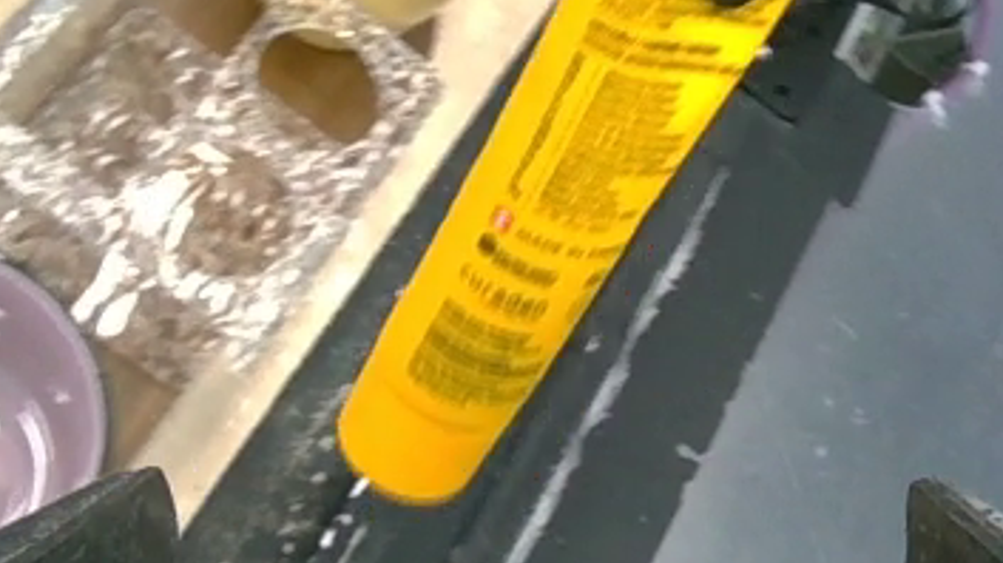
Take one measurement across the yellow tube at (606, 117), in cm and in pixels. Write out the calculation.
Physical span ≈ 2.8 cm
Edge pixels: (523, 73), (684, 158)
Apparent span = √((684 - 523)² + (158 - 73)²) = 182 px
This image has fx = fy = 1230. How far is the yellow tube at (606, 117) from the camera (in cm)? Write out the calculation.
Depth = focal length · physical span / apparent span = 1230 · 2.8 / 182 = 18.9 cm
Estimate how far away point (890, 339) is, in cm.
54.8
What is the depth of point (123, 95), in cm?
31.5
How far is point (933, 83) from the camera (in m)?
0.59
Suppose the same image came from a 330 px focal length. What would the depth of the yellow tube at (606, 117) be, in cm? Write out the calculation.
Depth = focal length · physical span / apparent span = 330 · 2.8 / 182 = 5.1 cm
